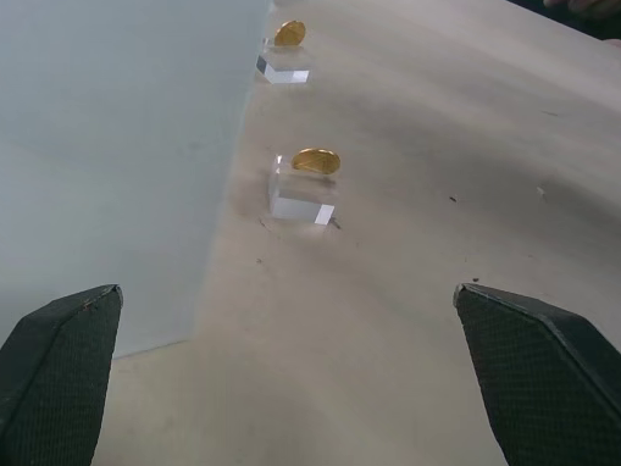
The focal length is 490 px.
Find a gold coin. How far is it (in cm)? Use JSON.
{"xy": [320, 161], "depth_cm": 22.7}
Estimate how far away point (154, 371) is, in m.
0.16
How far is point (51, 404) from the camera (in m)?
0.07
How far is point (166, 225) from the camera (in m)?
0.12
